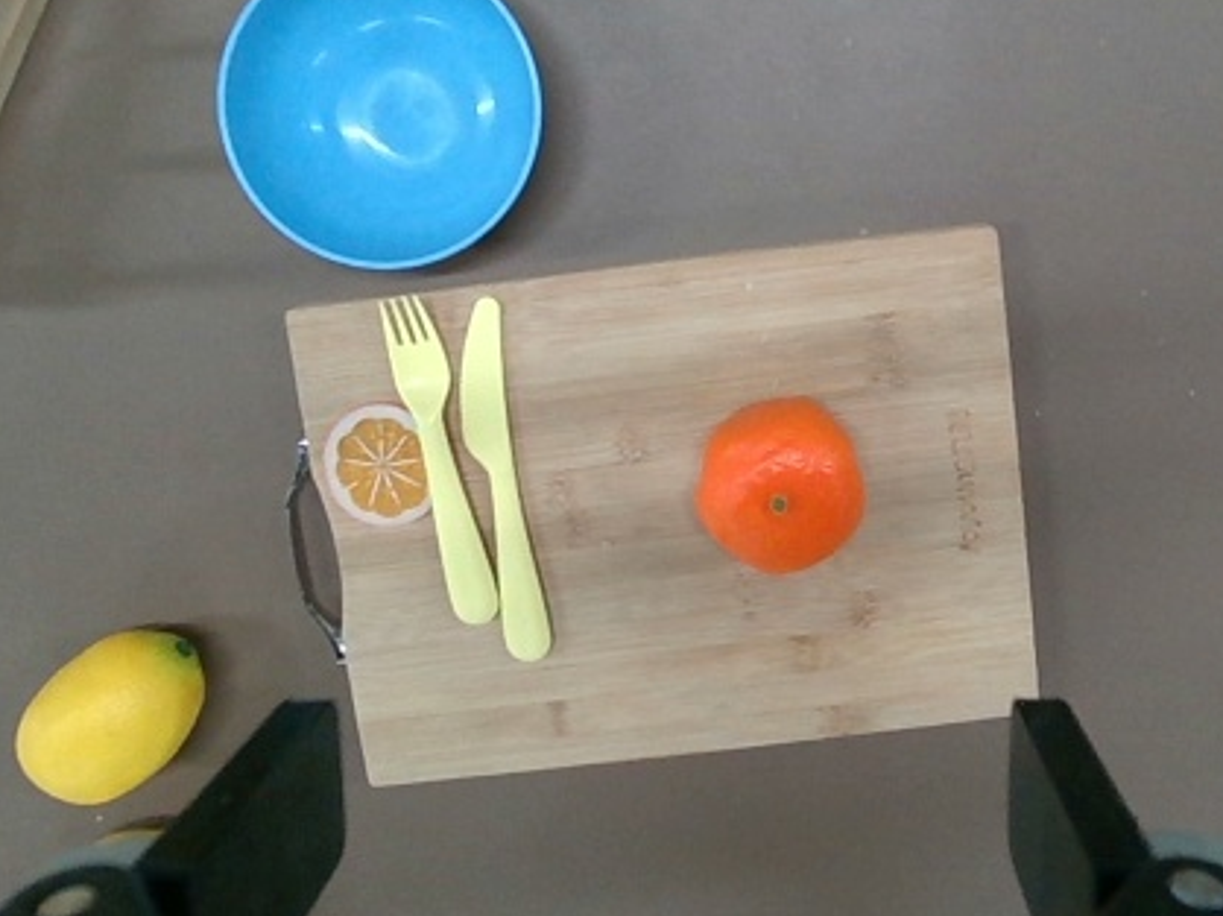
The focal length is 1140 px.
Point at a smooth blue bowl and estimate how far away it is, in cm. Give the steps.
Location: (378, 77)
Edges: (217, 105), (539, 105)
Span in pixels = 539 - 217 = 322 px
True span: about 13.2 cm
Depth = focal length * true span / span in pixels = 1140 * 13.2 / 322 = 46.7 cm
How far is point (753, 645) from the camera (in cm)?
53.9
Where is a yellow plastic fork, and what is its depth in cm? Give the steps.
Location: (419, 358)
Edges: (402, 295), (483, 622)
Span in pixels = sqrt((483 - 402)^2 + (622 - 295)^2) = 337 px
True span: about 15.7 cm
Depth = focal length * true span / span in pixels = 1140 * 15.7 / 337 = 53.1 cm
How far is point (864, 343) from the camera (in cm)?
52.1
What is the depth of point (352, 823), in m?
0.563
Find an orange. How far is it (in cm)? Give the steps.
Location: (782, 481)
Edges: (751, 405), (805, 566)
Span in pixels = sqrt((805 - 751)^2 + (566 - 405)^2) = 170 px
True span: about 7.2 cm
Depth = focal length * true span / span in pixels = 1140 * 7.2 / 170 = 48.3 cm
